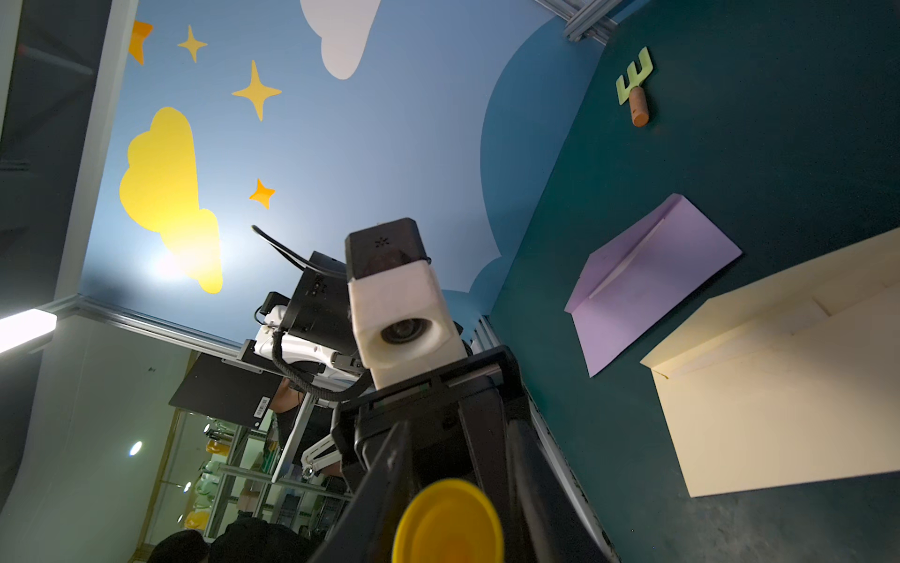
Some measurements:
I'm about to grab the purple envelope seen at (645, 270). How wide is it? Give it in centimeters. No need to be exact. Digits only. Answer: 11
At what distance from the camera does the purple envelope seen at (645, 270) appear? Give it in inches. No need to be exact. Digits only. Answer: 16
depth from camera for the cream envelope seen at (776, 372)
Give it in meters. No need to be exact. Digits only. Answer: 0.25
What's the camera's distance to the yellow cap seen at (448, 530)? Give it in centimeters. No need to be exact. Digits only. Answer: 8
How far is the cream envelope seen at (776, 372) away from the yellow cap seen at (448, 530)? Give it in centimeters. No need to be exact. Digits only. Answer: 31
